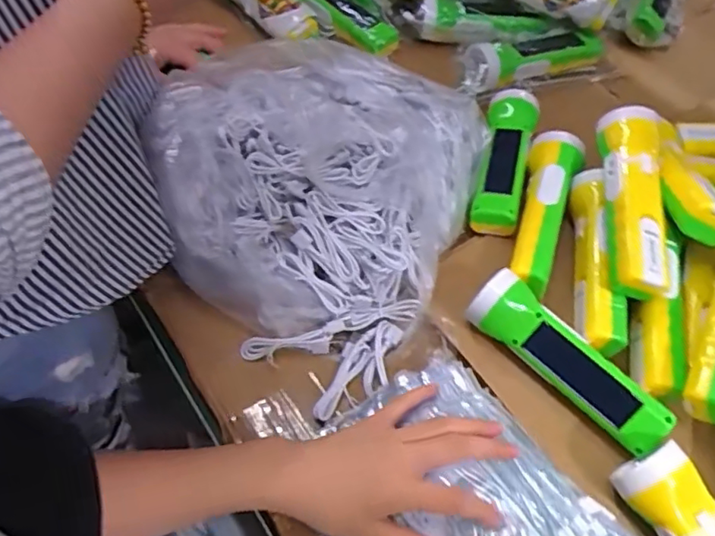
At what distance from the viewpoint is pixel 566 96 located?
703 mm

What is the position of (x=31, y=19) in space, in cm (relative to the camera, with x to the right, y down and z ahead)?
(-17.7, -13.5, 31.9)

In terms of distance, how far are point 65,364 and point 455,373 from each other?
0.318 metres

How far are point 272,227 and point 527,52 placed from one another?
0.403 m

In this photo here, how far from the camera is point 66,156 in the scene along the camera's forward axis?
373 millimetres

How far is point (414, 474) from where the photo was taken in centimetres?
39.0

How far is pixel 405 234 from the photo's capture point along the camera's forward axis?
0.534 meters

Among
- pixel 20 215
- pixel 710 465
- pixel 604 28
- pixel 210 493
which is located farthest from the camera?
pixel 604 28

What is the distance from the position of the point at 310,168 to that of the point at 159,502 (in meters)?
0.287

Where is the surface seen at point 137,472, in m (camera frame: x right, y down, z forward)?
(-0.152, 0.141, 0.406)

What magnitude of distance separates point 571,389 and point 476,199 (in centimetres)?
19.0

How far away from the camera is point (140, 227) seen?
45.4cm

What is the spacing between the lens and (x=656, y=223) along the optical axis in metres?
0.476

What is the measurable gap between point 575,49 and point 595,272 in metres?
0.349

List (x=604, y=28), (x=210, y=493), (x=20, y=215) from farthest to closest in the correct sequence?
(x=604, y=28), (x=210, y=493), (x=20, y=215)

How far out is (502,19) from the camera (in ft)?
2.385

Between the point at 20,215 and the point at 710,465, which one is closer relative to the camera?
the point at 20,215

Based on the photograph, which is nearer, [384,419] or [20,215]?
[20,215]

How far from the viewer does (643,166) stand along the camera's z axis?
504 mm

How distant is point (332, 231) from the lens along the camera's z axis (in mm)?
511

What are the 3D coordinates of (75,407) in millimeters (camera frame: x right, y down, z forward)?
(-246, 122, 514)

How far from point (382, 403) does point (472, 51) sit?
16.54 inches

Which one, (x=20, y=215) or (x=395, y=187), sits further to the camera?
(x=395, y=187)
